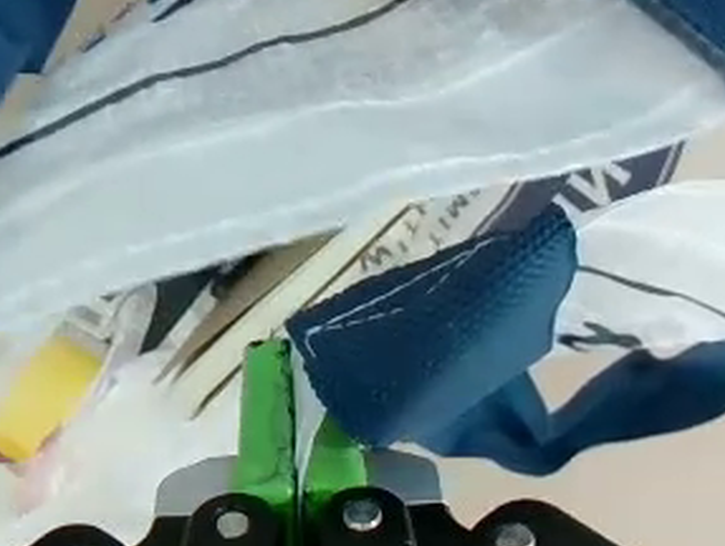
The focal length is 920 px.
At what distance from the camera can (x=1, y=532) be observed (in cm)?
34.4

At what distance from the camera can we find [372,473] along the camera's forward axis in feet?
0.40

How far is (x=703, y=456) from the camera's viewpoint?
44.2cm

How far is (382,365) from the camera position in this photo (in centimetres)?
13.2

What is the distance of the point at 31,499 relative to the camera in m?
0.34

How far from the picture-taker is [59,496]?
0.34 meters

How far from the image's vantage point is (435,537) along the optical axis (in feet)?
0.35

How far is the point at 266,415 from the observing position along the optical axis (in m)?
0.13

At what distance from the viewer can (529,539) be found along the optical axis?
0.340 ft
